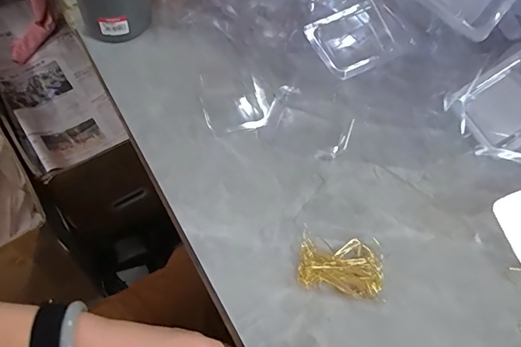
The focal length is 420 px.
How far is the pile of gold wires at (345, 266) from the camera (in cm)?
37.3
